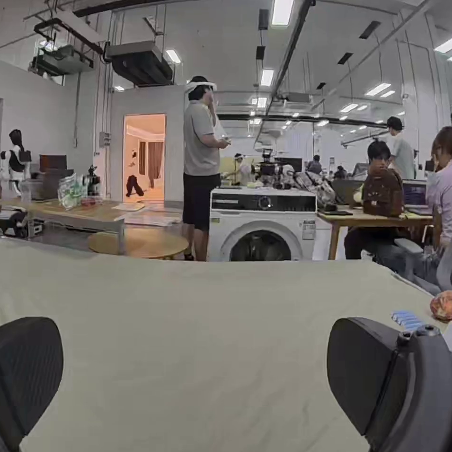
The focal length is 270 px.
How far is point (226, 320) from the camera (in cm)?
65.2
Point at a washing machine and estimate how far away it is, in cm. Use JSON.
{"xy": [258, 223], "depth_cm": 140.3}
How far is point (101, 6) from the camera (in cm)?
354.9
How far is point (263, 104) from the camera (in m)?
8.093
